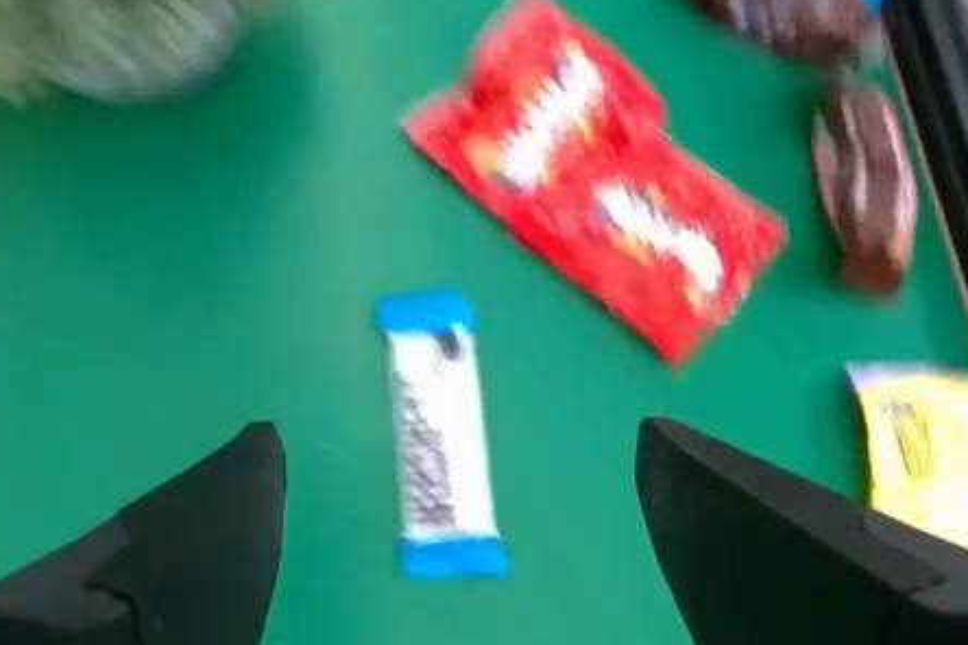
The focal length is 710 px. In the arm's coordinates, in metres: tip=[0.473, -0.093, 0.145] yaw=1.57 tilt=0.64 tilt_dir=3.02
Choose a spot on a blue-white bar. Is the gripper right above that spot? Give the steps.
Blue-white bar: at (432, 436)
Going straight down, the gripper lands at: (383, 501)
Error right in the picture ≈ 0.017 m
Error up in the picture ≈ 0.022 m
Picture right, in the arm's axes = (cos(yaw), sin(yaw)) = (cos(1.57), sin(1.57)) = (0.001, 1.000)
Picture up, in the arm's axes = (-sin(yaw), cos(yaw)) = (-1.000, 0.001)
Move = error right × picture right + error up × picture up = 0.017 × (0.001, 1.000) + 0.022 × (-1.000, 0.001) = (-0.022, 0.017) m
New position = tip + move = (0.473, -0.093) + (-0.022, 0.017) = (0.451, -0.076) m
Distance to move = √((-0.022)² + 0.017²) = 0.028 m
Lined up (within 0.02 m)? 0.028 ≥ 0.02, so no
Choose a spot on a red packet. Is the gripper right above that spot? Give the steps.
Red packet: at (594, 171)
Going straight down, the gripper lands at: (383, 501)
Error right in the picture ≈ 0.079 m
Error up in the picture ≈ 0.123 m
Picture right, in the arm's axes = (cos(yaw), sin(yaw)) = (cos(1.57), sin(1.57)) = (0.001, 1.000)
Picture up, in the arm's axes = (-sin(yaw), cos(yaw)) = (-1.000, 0.001)
Move = error right × picture right + error up × picture up = 0.079 × (0.001, 1.000) + 0.123 × (-1.000, 0.001) = (-0.123, 0.079) m
New position = tip + move = (0.473, -0.093) + (-0.123, 0.079) = (0.350, -0.014) m
Distance to move = √((-0.123)² + 0.079²) = 0.146 m
Lined up (within 0.02 m)? 0.146 ≥ 0.02, so no
